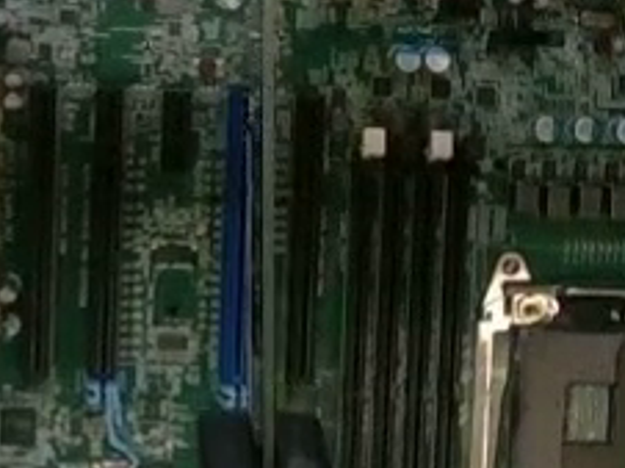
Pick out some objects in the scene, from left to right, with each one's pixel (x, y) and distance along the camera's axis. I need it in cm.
- black RAM slot: [40, 319]; 33.5 cm
- black RAM slot: [106, 214]; 33.6 cm
- black RAM slot: [178, 139]; 33.6 cm
- blue expansion slot: [239, 164]; 33.8 cm
- black RAM slot: [311, 114]; 33.7 cm

